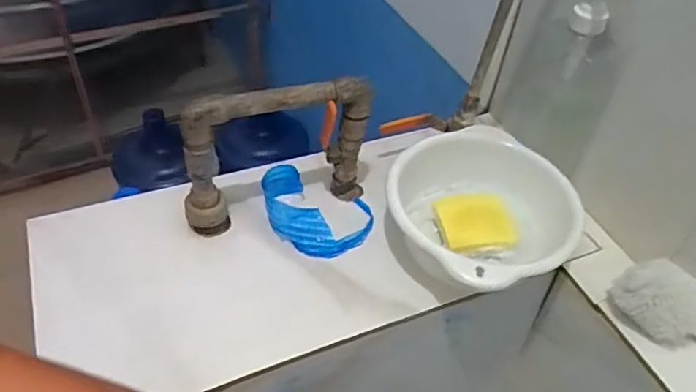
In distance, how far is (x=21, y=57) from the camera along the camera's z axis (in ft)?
4.94

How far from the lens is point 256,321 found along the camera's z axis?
58.9 centimetres

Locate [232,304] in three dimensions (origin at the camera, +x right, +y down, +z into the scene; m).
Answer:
(-0.121, 0.114, 0.595)

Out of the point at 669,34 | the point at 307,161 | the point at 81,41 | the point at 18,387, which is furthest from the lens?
the point at 81,41

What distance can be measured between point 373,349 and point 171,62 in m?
1.74

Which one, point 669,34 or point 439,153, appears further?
point 439,153

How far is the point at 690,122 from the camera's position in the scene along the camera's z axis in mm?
562

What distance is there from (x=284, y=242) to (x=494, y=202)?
237 millimetres

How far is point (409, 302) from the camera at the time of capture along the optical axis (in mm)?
596

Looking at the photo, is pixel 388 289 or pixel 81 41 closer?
pixel 388 289

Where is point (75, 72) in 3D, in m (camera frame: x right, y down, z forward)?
(-0.769, -0.350, 1.594)

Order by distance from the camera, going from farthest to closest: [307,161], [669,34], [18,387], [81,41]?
[81,41]
[307,161]
[669,34]
[18,387]

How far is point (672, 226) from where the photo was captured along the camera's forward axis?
59.1 cm

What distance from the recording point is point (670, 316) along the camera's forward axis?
546 millimetres

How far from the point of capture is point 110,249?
609mm

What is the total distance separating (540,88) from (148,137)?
96.2 centimetres

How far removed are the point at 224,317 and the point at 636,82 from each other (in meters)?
0.49

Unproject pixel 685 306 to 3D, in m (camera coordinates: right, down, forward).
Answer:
(0.325, 0.107, 0.544)

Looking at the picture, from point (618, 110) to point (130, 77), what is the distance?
5.981 ft

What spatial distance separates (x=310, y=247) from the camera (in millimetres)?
614

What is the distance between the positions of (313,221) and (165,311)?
179 millimetres

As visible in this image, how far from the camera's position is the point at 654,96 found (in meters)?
0.57

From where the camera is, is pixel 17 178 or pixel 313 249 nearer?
pixel 313 249
